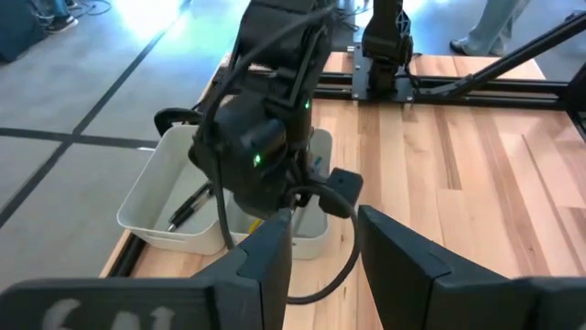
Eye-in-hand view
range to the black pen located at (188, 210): 478mm
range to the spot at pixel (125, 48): 2617mm
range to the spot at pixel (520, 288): 38mm
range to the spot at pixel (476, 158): 523mm
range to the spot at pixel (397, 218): 459mm
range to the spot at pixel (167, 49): 2555mm
